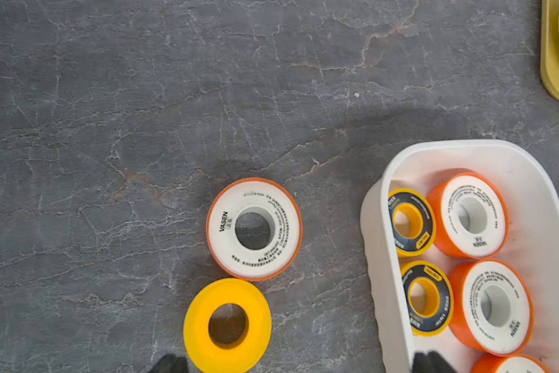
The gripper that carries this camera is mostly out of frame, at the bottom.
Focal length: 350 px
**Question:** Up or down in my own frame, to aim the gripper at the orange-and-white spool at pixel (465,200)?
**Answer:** down

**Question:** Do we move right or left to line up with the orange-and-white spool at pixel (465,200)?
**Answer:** right

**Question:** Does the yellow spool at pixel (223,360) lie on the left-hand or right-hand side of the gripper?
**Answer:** left

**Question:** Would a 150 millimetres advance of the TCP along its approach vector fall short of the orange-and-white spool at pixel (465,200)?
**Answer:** yes

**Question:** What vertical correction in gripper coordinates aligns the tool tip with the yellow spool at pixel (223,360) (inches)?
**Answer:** down: 4.7 inches

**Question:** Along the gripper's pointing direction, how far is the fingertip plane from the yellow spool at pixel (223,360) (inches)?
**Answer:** 3.5 inches

